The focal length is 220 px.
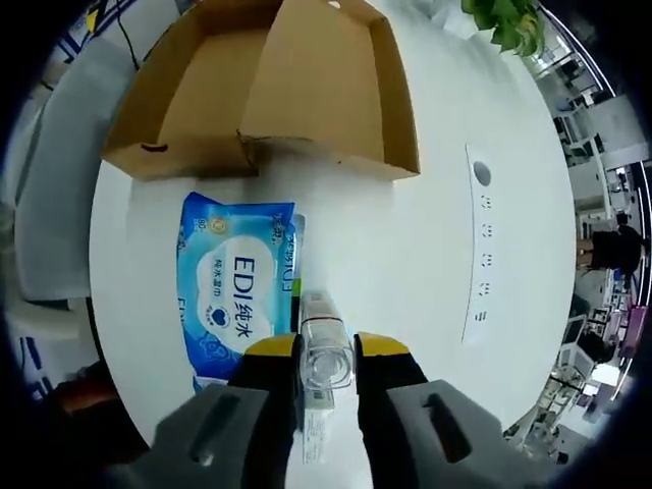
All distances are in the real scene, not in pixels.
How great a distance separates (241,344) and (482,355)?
35.2 centimetres

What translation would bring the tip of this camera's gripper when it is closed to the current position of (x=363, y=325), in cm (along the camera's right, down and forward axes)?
(2.8, 3.7, 9.2)

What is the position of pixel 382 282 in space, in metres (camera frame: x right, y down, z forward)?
(0.060, 0.045, 0.224)

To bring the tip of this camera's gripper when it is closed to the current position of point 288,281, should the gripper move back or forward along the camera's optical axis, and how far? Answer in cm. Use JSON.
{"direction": "forward", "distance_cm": 4.6}

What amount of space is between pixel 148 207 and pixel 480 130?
1.640ft

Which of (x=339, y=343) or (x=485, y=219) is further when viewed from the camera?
(x=485, y=219)

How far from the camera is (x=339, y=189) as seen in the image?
221 millimetres

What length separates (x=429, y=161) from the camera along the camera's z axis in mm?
237

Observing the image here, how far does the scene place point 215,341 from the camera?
16.7cm

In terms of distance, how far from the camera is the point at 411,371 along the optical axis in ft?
0.219

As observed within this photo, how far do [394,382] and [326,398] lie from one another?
145 millimetres

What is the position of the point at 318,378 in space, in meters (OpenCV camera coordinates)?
(-0.004, 0.068, 0.090)

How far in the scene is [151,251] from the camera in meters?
0.189

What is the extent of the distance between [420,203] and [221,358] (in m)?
0.272

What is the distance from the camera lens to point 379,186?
0.227m

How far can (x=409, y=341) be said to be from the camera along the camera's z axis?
227 millimetres

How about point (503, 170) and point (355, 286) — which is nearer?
point (355, 286)

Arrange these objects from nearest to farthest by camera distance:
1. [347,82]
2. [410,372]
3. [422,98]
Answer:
[410,372] < [347,82] < [422,98]

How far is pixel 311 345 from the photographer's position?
0.099m

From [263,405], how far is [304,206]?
0.187 m

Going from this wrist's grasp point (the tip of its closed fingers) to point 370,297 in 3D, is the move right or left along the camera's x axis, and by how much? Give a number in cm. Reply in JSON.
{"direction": "right", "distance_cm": 3.5}

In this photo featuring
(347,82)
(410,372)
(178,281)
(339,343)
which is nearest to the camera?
(410,372)

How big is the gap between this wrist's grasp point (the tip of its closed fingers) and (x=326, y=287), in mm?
89

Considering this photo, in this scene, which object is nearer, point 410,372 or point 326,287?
point 410,372

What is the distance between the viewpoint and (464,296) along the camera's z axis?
9.40 inches

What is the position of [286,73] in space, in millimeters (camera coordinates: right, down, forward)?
(-35, -145, 142)

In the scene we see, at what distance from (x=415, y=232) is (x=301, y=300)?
0.477ft
